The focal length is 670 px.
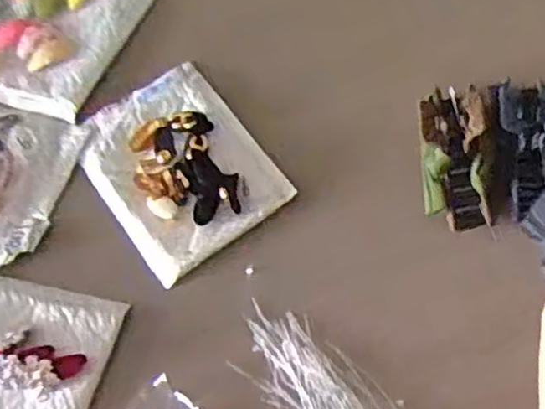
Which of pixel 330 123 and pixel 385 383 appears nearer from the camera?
pixel 385 383

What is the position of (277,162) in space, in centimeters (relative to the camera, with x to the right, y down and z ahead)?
(0.8, -3.4, 59.1)

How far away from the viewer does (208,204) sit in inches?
22.91

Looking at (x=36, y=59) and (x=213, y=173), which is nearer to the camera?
(x=213, y=173)

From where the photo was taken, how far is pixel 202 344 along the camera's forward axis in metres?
0.536

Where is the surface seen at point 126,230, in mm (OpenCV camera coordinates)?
(-111, 24, 601)

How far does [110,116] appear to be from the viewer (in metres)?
0.661

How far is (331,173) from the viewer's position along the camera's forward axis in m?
0.575

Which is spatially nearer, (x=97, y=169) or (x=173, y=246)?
(x=173, y=246)

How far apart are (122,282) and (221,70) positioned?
0.206 meters

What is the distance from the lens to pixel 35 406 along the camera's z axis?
545 mm

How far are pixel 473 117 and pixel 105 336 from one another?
0.325 meters

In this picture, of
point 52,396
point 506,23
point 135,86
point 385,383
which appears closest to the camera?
point 385,383

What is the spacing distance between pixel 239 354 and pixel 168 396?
59mm

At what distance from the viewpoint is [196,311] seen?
0.551 m

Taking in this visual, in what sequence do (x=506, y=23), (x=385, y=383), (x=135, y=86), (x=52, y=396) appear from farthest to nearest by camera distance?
(x=135, y=86)
(x=506, y=23)
(x=52, y=396)
(x=385, y=383)

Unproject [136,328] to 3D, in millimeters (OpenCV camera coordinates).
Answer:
(-100, 99, 560)

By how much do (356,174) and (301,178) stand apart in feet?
0.146

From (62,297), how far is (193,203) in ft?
0.408

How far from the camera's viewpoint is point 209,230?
574 mm

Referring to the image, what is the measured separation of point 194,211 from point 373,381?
0.668ft

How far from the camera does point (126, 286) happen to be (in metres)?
0.578

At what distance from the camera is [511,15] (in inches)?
23.80
